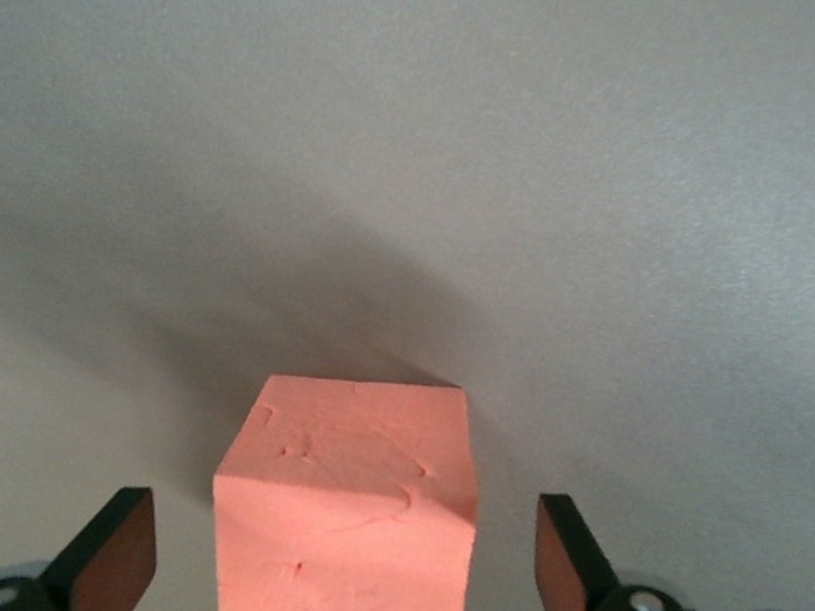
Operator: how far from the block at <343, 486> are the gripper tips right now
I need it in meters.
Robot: ~0.03 meters
